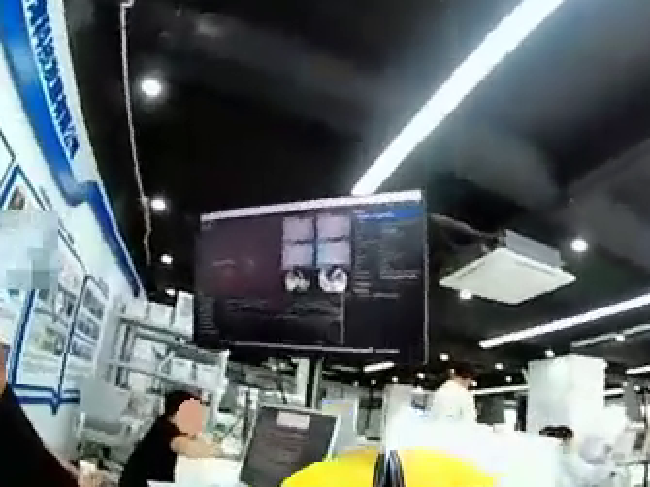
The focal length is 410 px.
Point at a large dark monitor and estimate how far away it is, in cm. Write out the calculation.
Position in the image: (313, 280)
Opposite edges: (310, 202), (310, 348)
Size in pixels = 348 - 202 = 146 px
Actual size ≈ 32.6 cm
Distance = focal length × actual size / size in pixels = 410 × 32.6 / 146 = 91.5 cm
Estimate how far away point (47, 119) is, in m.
1.54
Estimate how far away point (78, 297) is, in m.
2.73
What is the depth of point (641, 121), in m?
2.16
